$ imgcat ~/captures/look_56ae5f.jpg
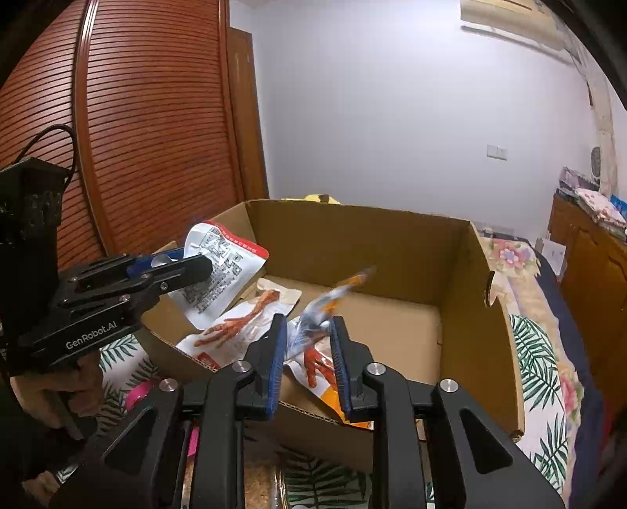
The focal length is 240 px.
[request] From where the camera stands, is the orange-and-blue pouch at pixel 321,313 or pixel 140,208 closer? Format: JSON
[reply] {"result": "orange-and-blue pouch at pixel 321,313"}
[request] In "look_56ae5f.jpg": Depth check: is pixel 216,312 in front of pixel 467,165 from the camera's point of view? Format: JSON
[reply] {"result": true}
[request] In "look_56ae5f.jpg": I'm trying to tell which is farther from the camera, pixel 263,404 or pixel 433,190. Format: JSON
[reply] {"result": "pixel 433,190"}
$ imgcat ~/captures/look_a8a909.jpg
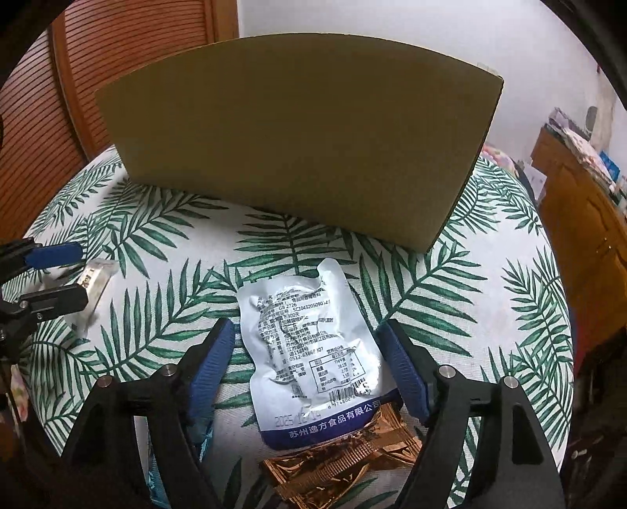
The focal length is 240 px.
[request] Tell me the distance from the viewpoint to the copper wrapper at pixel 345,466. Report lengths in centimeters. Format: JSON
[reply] {"result_cm": 6.7}
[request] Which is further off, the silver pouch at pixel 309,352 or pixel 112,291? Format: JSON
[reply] {"result": "pixel 112,291"}
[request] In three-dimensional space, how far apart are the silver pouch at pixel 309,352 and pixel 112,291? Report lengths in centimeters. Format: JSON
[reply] {"result_cm": 14.8}
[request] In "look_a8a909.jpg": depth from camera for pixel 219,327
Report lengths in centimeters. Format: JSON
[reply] {"result_cm": 10.1}
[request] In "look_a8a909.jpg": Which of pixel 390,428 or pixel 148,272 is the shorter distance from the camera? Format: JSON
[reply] {"result": "pixel 390,428"}
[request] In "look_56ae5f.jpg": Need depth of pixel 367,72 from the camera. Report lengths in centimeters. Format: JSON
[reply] {"result_cm": 135.8}
